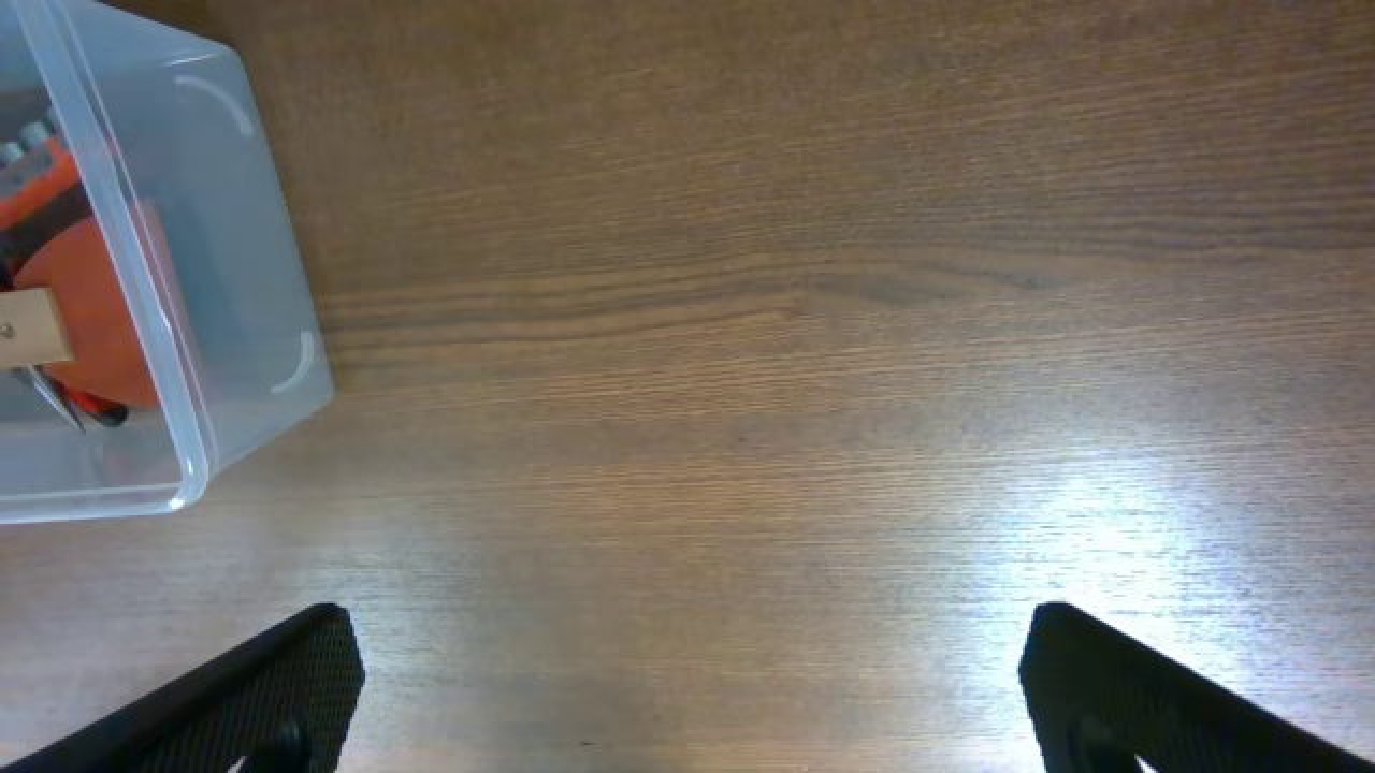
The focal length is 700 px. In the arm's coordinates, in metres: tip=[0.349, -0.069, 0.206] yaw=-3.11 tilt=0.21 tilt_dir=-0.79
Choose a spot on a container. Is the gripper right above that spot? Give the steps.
Container: pixel (140, 84)
Where the gripper would land: (757, 331)
Error right in the image ~ -0.217 m
Error up in the image ~ 0.094 m
Image right, in the arm's axes = (cos(yaw), sin(yaw)) = (cos(-3.11), sin(-3.11)) = (-1.000, -0.032)
Image up, in the arm's axes = (-sin(yaw), cos(yaw)) = (0.032, -1.000)
Move = error right * image right + error up * image up = -0.217 * (-1.000, -0.032) + 0.094 * (0.032, -1.000) = (0.220, -0.087) m
Target = tip + move = (0.349, -0.069) + (0.220, -0.087) = (0.569, -0.156) m
Length of the move = sqrt(0.220**2 + (-0.087)**2) = 0.237 m
Lined up (within 0.02 m)? 0.237 >= 0.02, so no
